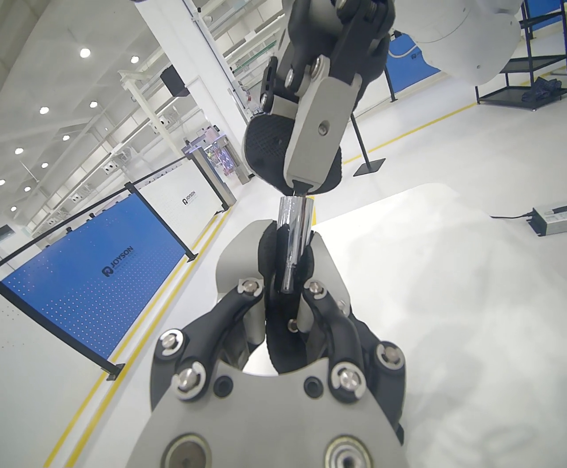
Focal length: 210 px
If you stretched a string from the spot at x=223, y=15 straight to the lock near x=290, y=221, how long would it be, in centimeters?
643.6cm
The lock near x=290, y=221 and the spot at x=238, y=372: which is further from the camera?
The lock near x=290, y=221
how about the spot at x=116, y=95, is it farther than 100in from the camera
Yes
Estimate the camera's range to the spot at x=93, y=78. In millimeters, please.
4285mm
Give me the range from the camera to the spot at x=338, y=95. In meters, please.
0.086m
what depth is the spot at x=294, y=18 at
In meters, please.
0.082m
